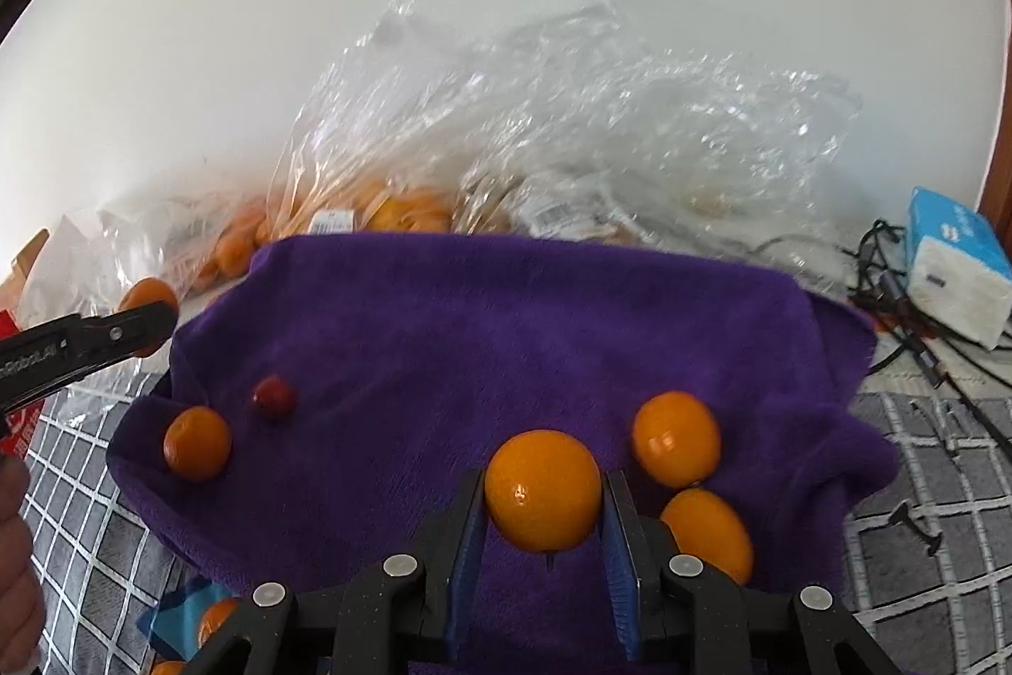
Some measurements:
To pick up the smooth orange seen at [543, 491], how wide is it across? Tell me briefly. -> About 2.8 cm across.
